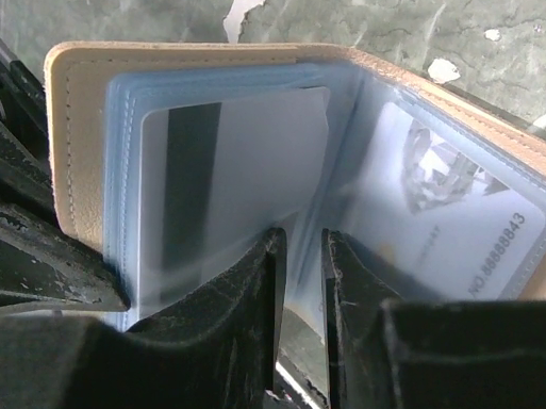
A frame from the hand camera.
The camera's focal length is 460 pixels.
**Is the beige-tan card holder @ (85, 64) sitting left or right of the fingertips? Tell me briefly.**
From the hand's current position, the beige-tan card holder @ (85, 64) is to the left.

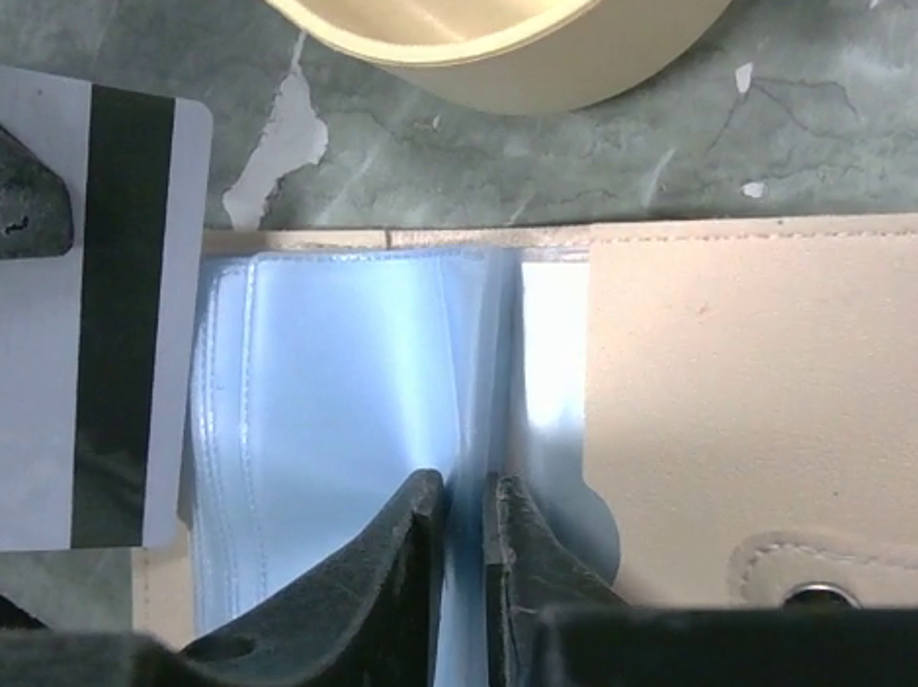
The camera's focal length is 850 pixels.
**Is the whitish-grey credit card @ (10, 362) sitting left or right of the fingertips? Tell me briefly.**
From the hand's current position, the whitish-grey credit card @ (10, 362) is to the left.

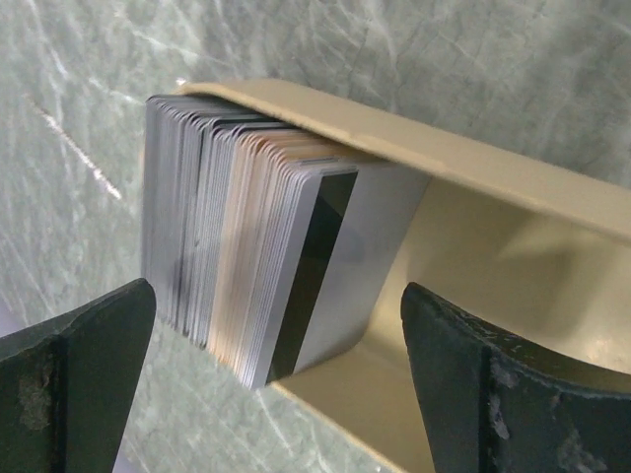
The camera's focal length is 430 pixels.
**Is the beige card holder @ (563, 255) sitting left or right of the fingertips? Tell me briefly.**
From the hand's current position, the beige card holder @ (563, 255) is to the right.

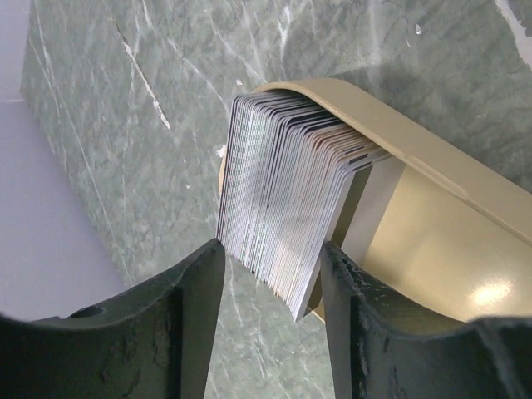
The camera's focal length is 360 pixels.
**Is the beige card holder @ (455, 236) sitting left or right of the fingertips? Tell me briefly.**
From the hand's current position, the beige card holder @ (455, 236) is to the right.

